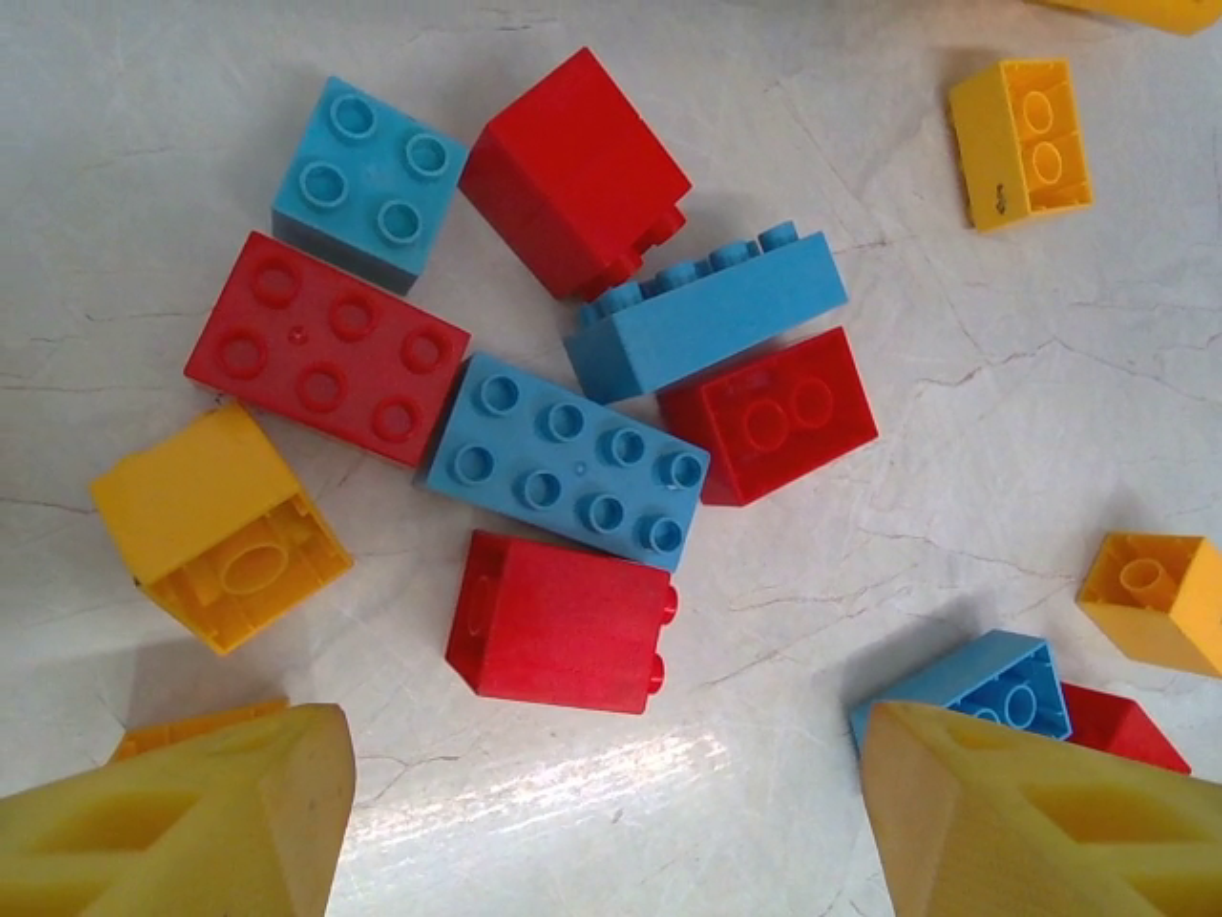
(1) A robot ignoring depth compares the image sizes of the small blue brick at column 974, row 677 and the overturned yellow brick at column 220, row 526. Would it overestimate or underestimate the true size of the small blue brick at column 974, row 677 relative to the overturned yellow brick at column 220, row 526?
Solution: Underestimate
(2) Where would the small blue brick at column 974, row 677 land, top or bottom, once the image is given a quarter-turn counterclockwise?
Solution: Top
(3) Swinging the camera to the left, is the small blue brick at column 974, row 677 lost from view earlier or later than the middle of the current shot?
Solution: Earlier
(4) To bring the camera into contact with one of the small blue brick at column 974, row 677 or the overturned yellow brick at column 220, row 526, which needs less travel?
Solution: The overturned yellow brick
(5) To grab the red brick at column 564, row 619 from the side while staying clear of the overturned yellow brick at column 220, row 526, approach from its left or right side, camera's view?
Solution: Right
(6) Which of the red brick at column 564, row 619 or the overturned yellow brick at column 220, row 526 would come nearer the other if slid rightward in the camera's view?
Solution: The overturned yellow brick
